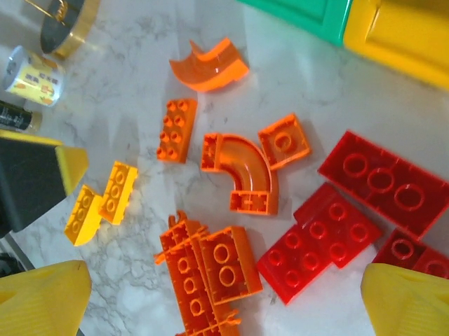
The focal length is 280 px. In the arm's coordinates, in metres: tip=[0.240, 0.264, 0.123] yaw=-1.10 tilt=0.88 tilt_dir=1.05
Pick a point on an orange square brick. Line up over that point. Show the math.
Orange square brick: at (285, 145)
Where the gripper would land: (308, 264)
Gap right in the picture ≈ -0.015 m
Gap up in the picture ≈ 0.083 m
Picture right, in the arm's axes = (cos(yaw), sin(yaw)) = (cos(-1.10), sin(-1.10)) = (0.454, -0.891)
Picture up, in the arm's axes = (-sin(yaw), cos(yaw)) = (0.891, 0.454)
Move = gap right * picture right + gap up * picture up = -0.015 * (0.454, -0.891) + 0.083 * (0.891, 0.454) = (0.067, 0.051) m
Target = tip + move = (0.240, 0.264) + (0.067, 0.051) = (0.307, 0.315) m
Distance to move = sqrt(0.067^2 + 0.051^2) = 0.084 m
Already lined up (within 0.02 m)? 0.084 >= 0.02, so no
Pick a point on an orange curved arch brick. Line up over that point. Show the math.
Orange curved arch brick: at (228, 153)
Where the gripper would land: (308, 264)
Gap right in the picture ≈ -0.061 m
Gap up in the picture ≈ 0.083 m
Picture right, in the arm's axes = (cos(yaw), sin(yaw)) = (cos(-1.10), sin(-1.10)) = (0.454, -0.891)
Picture up, in the arm's axes = (-sin(yaw), cos(yaw)) = (0.891, 0.454)
Move = gap right * picture right + gap up * picture up = -0.061 * (0.454, -0.891) + 0.083 * (0.891, 0.454) = (0.046, 0.092) m
Target = tip + move = (0.240, 0.264) + (0.046, 0.092) = (0.286, 0.356) m
Distance to move = sqrt(0.046^2 + 0.092^2) = 0.103 m
Already lined up (within 0.02 m)? 0.103 >= 0.02, so no
